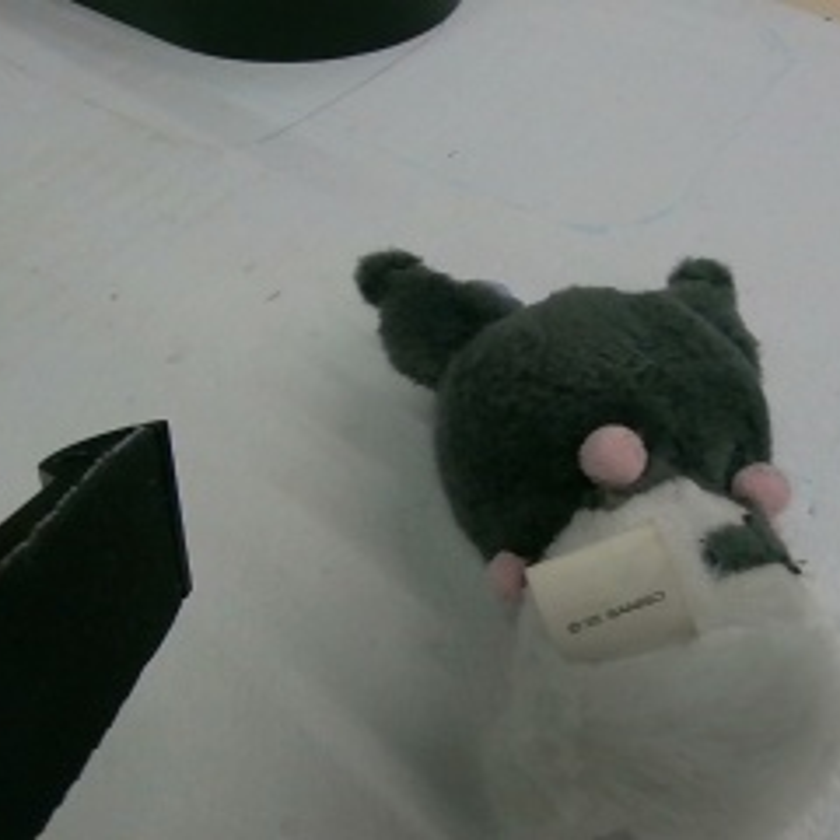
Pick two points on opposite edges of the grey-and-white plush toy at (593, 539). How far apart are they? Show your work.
Actual size ~ 5.1 cm
Endpoints: (486, 567), (784, 490)
Size in the image = sqrt((784 - 486)**2 + (567 - 490)**2) = 308 px
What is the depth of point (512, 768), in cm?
10.8
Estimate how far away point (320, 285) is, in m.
0.22
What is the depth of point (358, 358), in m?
0.20
